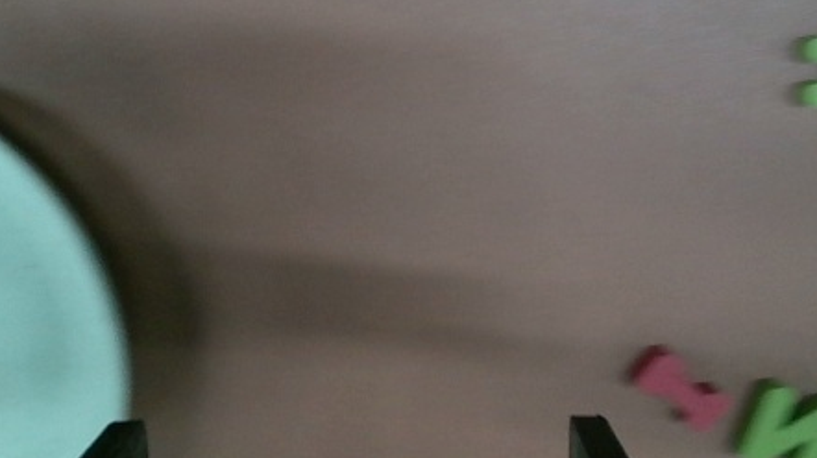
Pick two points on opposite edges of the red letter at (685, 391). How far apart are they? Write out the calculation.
Actual size ≈ 3.5 cm
Edges: (637, 357), (721, 417)
Size in the image = √((721 − 637)² + (417 − 357)²) = 103 px
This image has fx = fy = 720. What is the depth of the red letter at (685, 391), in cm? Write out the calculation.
Depth = focal length × actual size ÷ size in the image = 720 × 3.5 ÷ 103 = 24.5 cm
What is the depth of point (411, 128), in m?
0.239
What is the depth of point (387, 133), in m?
0.239
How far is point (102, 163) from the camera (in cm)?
24.2
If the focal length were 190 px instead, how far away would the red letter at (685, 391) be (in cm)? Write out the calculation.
Depth = focal length × actual size ÷ size in the image = 190 × 3.5 ÷ 103 = 6.5 cm
